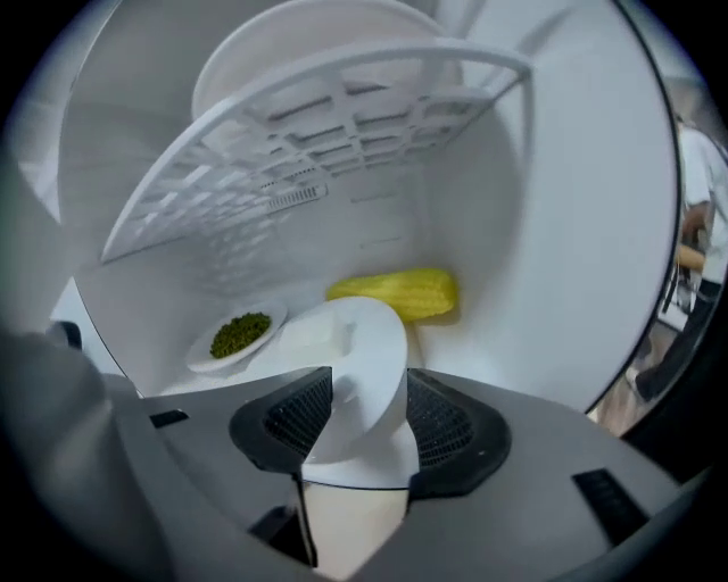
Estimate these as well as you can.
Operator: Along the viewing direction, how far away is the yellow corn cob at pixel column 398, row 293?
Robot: Roughly 15.3 cm.
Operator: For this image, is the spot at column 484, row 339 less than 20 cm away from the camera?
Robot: Yes.
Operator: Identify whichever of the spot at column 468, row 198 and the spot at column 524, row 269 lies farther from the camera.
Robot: The spot at column 468, row 198.
